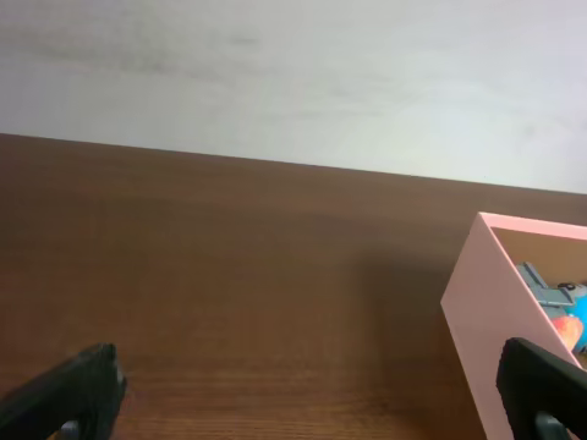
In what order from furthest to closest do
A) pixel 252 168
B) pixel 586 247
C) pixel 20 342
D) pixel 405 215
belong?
pixel 252 168 > pixel 405 215 > pixel 586 247 > pixel 20 342

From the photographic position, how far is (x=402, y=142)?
2.057ft

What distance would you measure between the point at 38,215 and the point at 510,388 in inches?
18.73

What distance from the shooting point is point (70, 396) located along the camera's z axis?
0.078 m

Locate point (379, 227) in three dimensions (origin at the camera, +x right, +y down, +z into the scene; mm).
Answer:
(109, 10, 495)

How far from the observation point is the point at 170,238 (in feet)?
1.396

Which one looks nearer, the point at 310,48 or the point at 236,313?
the point at 236,313

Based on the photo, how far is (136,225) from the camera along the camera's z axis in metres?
0.441

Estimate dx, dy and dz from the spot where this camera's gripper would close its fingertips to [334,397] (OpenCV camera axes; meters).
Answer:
(0.025, 0.094, 0.187)

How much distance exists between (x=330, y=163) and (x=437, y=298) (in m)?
0.317

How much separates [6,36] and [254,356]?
1.807 feet

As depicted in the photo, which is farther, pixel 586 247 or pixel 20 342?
pixel 586 247

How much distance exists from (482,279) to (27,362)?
33.8 centimetres

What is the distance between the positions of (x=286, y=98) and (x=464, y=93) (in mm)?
269

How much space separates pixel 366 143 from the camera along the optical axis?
2.058ft

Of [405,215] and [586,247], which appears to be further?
[405,215]

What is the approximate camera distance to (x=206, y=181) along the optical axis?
21.60 inches

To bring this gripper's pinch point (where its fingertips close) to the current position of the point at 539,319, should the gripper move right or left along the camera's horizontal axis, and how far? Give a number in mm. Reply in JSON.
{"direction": "right", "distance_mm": 142}

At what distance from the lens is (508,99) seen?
59.4 centimetres

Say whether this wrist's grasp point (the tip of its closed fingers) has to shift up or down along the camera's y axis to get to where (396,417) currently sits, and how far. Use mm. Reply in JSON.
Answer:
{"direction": "down", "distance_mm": 104}

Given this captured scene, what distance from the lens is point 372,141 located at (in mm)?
625

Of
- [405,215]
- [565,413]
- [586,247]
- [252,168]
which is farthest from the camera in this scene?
[252,168]

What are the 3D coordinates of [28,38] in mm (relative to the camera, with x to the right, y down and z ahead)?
(-354, -244, 547)

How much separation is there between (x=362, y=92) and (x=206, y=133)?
0.245 meters

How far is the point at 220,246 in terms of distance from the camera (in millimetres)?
424

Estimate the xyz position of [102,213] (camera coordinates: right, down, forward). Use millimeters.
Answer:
(-212, -8, 452)

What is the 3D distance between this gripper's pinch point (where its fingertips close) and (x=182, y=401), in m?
0.210
